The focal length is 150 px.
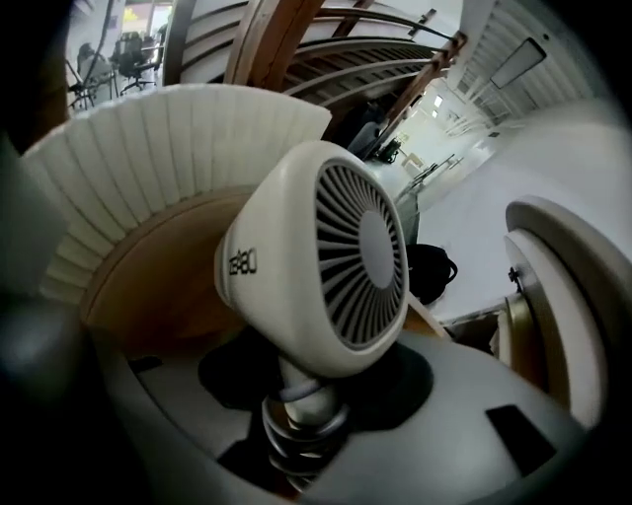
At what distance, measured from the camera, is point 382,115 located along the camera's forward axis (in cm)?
115.7

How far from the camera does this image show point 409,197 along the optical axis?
7.552ft

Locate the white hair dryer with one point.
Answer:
[326, 260]

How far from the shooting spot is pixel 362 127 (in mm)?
1193

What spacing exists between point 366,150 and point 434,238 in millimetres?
1351

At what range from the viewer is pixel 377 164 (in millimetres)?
2324

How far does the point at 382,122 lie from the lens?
1254 mm

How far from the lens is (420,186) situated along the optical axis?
2.650 m

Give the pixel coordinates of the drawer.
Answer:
(164, 295)

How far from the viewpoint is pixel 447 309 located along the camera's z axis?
21.98 inches

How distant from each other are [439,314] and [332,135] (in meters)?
1.614

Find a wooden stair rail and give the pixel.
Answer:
(287, 39)

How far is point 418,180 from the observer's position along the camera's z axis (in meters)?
2.638

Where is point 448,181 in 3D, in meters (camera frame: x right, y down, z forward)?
(1.916, -0.995, 1.663)

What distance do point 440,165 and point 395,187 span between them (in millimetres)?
1343

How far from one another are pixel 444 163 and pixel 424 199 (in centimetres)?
112.5

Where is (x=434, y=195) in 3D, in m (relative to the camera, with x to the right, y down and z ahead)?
(1.756, -0.818, 1.861)
